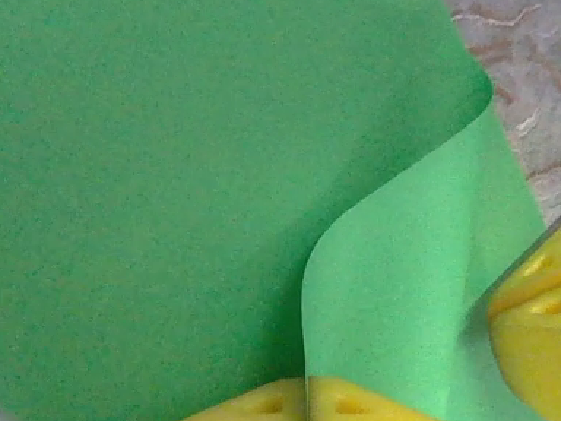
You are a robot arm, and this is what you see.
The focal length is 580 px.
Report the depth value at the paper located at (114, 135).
81 mm
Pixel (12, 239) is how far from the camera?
76 mm
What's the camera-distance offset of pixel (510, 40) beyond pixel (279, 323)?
22 mm
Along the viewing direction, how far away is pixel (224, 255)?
90 mm
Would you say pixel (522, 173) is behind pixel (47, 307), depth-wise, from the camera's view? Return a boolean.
True
